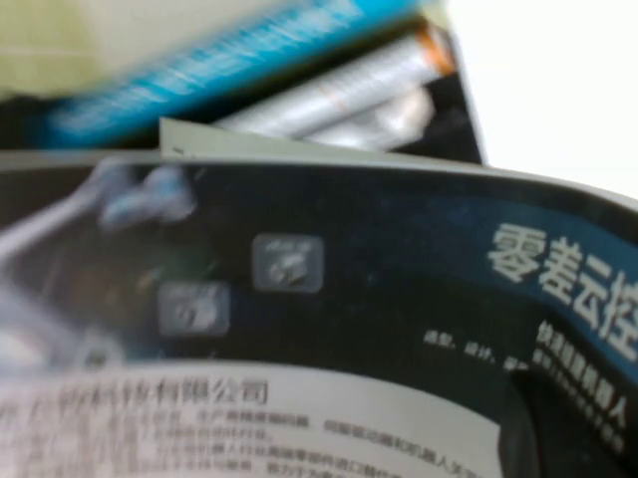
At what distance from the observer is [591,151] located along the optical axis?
0.42 meters

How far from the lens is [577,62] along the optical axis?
404 mm

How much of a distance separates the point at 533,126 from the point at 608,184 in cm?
6.6

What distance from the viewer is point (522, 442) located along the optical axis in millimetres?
102

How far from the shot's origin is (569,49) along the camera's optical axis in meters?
0.40

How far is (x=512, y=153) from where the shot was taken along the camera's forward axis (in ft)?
1.40

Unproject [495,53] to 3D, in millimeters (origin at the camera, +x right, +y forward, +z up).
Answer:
(125, 410, 131)

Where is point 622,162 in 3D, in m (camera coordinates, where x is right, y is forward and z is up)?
(0.213, 0.416, 0.057)

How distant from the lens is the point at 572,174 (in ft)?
1.39

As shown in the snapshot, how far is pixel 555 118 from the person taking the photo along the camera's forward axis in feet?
1.36

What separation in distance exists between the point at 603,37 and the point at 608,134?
64mm

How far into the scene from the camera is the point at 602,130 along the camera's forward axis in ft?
1.35

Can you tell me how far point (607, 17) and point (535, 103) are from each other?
0.07 metres

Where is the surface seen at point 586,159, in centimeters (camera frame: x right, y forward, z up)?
(19.0, 41.9, 6.0)

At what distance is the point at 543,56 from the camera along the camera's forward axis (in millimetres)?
406

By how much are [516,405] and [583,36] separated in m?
0.36
